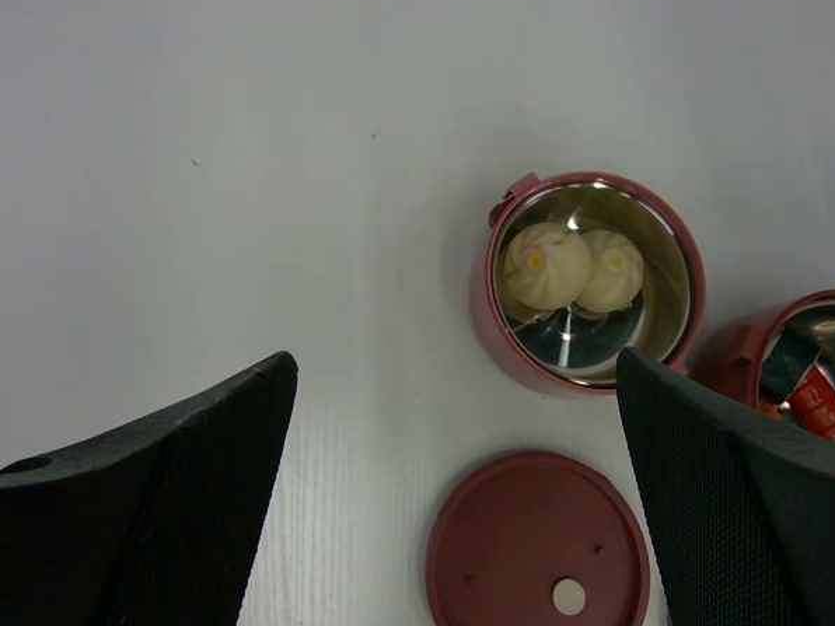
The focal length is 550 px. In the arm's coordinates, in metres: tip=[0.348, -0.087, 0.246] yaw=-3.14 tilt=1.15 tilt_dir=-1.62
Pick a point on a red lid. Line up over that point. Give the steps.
Red lid: pixel (534, 537)
Spot straight below the gripper: (414, 410)
Offset right in the picture ≈ 0.080 m
Offset up in the picture ≈ -0.081 m
Picture right, in the arm's axes = (cos(yaw), sin(yaw)) = (cos(-3.14), sin(-3.14)) = (-1.000, -0.002)
Picture up, in the arm's axes = (-sin(yaw), cos(yaw)) = (0.002, -1.000)
Move = offset right × picture right + offset up × picture up = 0.080 × (-1.000, -0.002) + (-0.081) × (0.002, -1.000) = (-0.080, 0.081) m
Goal = tip + move = (0.348, -0.087) + (-0.080, 0.081) = (0.268, -0.006) m
Length of the move = √((-0.080)² + 0.081²) = 0.114 m
Lined up already (within 0.02 m)? 0.114 ≥ 0.02, so no
